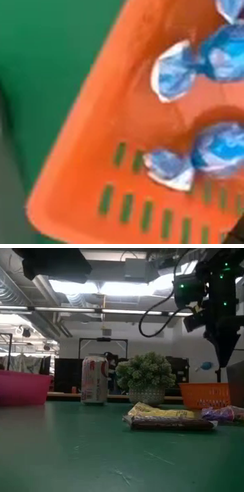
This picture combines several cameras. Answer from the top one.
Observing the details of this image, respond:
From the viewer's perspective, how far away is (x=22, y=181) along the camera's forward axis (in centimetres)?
21.7

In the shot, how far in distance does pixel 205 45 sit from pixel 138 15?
0.05 metres

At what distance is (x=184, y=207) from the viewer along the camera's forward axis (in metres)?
0.19

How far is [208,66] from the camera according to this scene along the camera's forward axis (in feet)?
0.56

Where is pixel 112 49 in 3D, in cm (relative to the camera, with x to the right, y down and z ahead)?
(-0.2, -1.8, 13.6)

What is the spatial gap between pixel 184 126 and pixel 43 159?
0.06m

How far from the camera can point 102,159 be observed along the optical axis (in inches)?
7.49

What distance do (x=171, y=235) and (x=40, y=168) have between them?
0.218 ft

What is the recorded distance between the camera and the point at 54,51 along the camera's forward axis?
199 mm

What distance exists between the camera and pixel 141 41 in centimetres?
16.3

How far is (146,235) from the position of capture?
16.8 cm

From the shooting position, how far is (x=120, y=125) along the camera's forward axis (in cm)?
20.3

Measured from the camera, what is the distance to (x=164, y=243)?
6.62 inches

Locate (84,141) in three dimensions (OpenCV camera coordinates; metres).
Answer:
(-0.010, 0.005, 0.156)

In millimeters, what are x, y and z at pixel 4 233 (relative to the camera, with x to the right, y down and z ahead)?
(-36, 35, 185)

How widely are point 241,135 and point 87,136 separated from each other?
0.191 ft

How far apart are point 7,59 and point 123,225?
0.07 m
